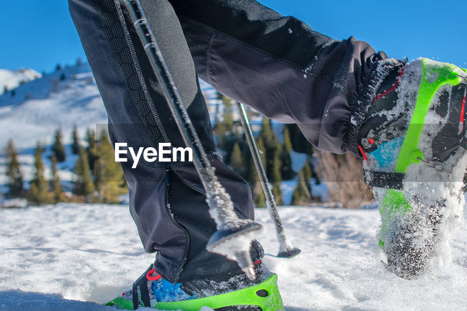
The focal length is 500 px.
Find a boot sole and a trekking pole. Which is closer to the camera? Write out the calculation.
Boot sole: pixel (229, 302), depth ≈ 67.6 cm
Trekking pole: pixel (267, 190), depth ≈ 97.6 cm
Depths: 67.6 < 97.6
Closer: boot sole
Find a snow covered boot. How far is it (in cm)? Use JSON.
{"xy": [423, 153], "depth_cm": 66.6}
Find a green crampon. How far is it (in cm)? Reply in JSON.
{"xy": [415, 128], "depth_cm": 66.0}
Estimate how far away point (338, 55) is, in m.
0.691
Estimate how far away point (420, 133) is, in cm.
66.0
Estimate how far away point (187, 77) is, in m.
0.665
